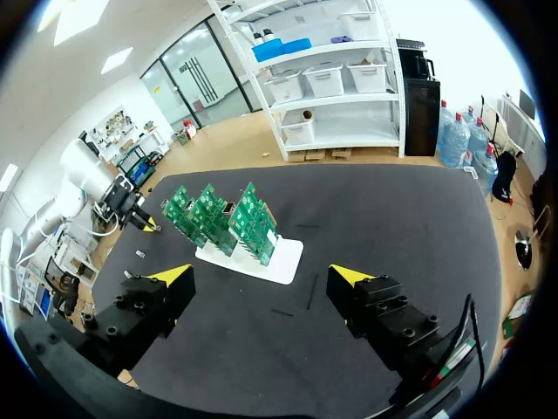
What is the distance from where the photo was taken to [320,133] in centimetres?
156.9

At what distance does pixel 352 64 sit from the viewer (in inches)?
40.90

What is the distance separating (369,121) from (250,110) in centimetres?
240.2

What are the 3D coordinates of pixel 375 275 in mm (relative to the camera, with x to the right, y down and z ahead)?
(157, 105, 221)

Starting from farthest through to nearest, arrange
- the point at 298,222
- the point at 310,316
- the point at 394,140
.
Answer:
the point at 394,140
the point at 298,222
the point at 310,316

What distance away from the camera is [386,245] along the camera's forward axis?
0.796ft

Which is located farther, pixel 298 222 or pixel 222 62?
pixel 222 62

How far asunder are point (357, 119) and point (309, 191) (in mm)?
1629

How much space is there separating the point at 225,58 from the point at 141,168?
2.779 m

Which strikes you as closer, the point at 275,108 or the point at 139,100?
the point at 275,108

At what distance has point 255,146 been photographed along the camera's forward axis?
7.494 feet

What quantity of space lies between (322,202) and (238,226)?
0.207m

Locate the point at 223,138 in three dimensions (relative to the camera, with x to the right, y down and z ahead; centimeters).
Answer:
(-75.1, -111.6, 295.6)

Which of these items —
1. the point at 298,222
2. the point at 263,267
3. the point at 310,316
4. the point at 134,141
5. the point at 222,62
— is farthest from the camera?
the point at 134,141

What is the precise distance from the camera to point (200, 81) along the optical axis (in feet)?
9.851

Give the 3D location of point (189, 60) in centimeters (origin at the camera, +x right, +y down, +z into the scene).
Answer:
(-156.4, -287.0, 261.7)

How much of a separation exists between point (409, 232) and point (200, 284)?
0.396 metres

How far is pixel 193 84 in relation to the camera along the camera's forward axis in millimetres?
3093

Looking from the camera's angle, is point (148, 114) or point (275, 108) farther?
point (148, 114)

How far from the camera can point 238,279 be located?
12.11 inches

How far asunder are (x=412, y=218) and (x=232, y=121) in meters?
3.763

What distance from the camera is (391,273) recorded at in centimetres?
21.1

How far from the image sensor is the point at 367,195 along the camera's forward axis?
32.2cm
